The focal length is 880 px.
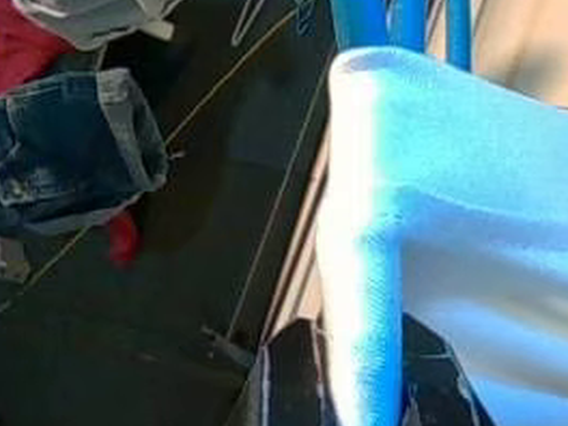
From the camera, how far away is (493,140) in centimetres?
10.8

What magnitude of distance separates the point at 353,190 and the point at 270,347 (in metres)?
0.019

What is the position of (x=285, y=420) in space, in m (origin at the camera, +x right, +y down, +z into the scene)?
(0.000, 0.019, 0.079)

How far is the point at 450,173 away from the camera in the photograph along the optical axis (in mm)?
101

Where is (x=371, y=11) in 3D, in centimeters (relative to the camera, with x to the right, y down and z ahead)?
(1.0, -2.3, 9.8)

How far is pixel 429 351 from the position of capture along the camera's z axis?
0.087 m

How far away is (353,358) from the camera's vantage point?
0.270 ft

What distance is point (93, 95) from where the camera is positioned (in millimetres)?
1063

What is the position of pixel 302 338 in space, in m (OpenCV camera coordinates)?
(0.002, 0.013, 0.091)

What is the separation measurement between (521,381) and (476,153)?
0.113 ft

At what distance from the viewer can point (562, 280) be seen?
11.8 cm

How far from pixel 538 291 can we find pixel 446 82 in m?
0.033

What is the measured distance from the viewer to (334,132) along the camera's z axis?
9.7 centimetres

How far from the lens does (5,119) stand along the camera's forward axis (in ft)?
3.388

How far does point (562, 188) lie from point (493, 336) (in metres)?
0.022

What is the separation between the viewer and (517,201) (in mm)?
110
